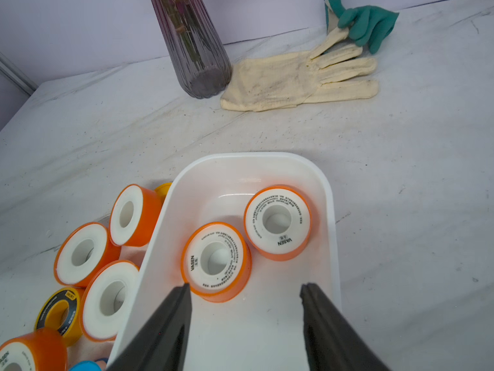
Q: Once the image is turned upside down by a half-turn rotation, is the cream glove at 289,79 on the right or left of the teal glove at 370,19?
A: Right.
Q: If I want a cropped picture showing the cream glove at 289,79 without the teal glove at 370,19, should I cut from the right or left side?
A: Right.
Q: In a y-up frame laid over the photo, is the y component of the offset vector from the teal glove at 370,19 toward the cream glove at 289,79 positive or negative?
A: Negative.
